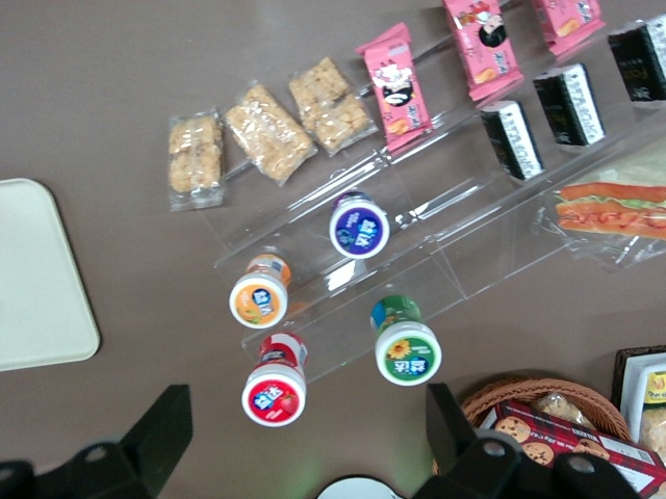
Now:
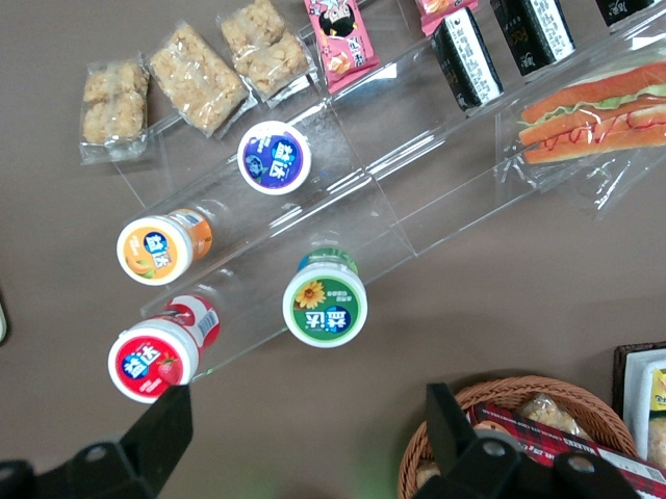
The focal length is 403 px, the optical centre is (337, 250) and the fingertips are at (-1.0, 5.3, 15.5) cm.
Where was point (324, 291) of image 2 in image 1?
[409, 346]
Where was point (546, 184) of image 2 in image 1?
[576, 247]
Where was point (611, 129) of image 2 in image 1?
[633, 221]
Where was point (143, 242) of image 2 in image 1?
[251, 296]
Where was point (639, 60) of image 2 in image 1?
[658, 175]
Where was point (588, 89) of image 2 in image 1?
[617, 189]
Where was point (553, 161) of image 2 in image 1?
[583, 231]
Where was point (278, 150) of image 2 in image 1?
[363, 225]
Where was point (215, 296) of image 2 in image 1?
[303, 332]
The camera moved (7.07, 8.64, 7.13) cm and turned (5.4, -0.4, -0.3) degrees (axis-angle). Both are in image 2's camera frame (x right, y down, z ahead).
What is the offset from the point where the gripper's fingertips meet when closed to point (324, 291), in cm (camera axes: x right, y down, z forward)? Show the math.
Match in image 1: (409, 346)
Lens distortion: small
Without the rotation = (409, 346) rotated by (-5.4, 0.4, 0.3) degrees = (413, 388)
Disparity in y = 388 − 291 = 97 px
Pixels from centre = 388 − 250 = 138 px
Depth = (focal length × move down − pixels from centre × move ahead) / disparity = (403 × 8.64 − 138 × 7.13) / 97 = (3481.92 − 983.94) / 97 = 2497.98 / 97 = 25.8 cm
Right of the camera = (x − centre x) × depth / focal length = (324 − 337) × 25.8 / 403 = -0.8 cm
Down from the camera = (y − centre y) × depth / focal length = (291 − 250) × 25.8 / 403 = 2.6 cm
Offset = (right, down, depth) − fingertips = (-0.8, 2.6, 25.8) − (-1.0, 5.3, 15.5) = (0.2, -2.7, 10.3) cm
Between the fingers? no
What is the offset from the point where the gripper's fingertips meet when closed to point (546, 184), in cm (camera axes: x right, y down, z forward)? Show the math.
Match in image 1: (576, 247)
Lens distortion: small
Without the rotation = (576, 247) rotated by (-5.4, 0.4, 0.3) degrees = (581, 286)
Disparity in y = 286 − 184 = 102 px
Pixels from centre = 286 − 250 = 36 px
Depth = (focal length × move down − pixels from centre × move ahead) / disparity = (403 × 8.64 − 36 × 7.13) / 102 = (3481.92 − 256.68) / 102 = 3225.24 / 102 = 31.6 cm
Right of the camera ≈ 16.6 cm
Down from the camera ≈ -5.2 cm
Offset = (right, down, depth) − fingertips = (16.6, -5.2, 31.6) − (-1.0, 5.3, 15.5) = (17.6, -10.5, 16.1) cm
Between the fingers? no
